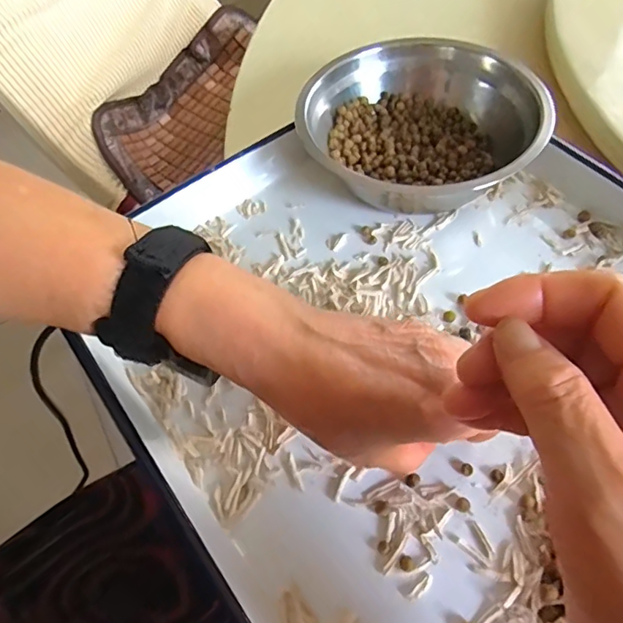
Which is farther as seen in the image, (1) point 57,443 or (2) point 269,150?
(1) point 57,443

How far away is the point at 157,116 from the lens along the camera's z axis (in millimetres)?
888

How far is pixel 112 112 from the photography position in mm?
802

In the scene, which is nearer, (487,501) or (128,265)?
(128,265)

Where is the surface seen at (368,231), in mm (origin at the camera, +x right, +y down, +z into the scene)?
(41, -58, 377)

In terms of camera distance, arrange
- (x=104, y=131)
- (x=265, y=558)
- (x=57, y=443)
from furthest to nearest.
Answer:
(x=57, y=443) > (x=104, y=131) > (x=265, y=558)

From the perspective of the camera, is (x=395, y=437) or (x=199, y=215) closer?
(x=395, y=437)

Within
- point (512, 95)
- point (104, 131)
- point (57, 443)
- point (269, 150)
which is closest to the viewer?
point (512, 95)

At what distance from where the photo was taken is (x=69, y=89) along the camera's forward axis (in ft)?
2.447

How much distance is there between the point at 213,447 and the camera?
12.14 inches

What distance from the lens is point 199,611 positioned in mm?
402

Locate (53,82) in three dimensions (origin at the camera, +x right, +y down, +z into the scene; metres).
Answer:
(-0.365, -0.323, 0.732)

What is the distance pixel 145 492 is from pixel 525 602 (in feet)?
1.193

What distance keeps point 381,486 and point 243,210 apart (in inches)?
9.09

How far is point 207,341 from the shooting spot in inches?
8.69

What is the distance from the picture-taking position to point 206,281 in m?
0.230

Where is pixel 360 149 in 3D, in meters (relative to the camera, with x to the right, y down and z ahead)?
(0.039, -0.128, 0.410)

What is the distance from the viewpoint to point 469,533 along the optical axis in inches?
10.71

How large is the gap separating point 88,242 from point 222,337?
0.242 ft

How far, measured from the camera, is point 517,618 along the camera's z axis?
0.250 meters

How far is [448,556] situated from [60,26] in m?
0.813

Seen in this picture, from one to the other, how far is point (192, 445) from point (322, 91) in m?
0.280
